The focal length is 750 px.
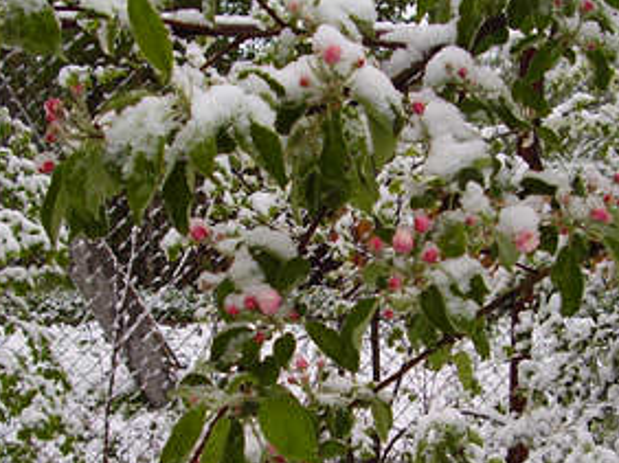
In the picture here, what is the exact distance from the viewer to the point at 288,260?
720 mm

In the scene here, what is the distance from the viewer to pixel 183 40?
136 centimetres

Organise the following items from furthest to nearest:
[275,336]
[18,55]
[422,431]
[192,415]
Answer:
[18,55], [422,431], [275,336], [192,415]

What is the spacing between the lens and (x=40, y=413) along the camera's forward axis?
9.87ft

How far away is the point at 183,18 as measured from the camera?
3.48 feet

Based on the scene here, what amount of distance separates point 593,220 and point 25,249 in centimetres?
230

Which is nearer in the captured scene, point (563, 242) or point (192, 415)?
point (192, 415)

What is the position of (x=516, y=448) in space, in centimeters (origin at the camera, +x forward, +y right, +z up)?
(341, 99, -103)

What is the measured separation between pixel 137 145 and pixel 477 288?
1.45 ft

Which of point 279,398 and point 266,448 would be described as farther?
point 266,448

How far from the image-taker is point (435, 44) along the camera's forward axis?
98 cm

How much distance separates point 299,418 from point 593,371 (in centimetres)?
307

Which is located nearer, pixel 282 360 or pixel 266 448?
pixel 282 360

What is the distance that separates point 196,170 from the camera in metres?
0.59

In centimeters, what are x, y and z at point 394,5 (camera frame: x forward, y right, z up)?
(539, 60, 155)

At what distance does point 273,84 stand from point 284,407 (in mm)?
272

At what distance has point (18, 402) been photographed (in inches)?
116

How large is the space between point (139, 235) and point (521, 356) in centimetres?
260

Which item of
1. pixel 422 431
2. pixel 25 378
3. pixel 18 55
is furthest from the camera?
pixel 18 55

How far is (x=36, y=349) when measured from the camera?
10.1 feet

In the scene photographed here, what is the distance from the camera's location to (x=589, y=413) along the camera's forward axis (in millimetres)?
3091

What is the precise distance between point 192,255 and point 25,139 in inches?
62.1

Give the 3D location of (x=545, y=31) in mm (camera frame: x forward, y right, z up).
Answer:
(941, 294, 246)
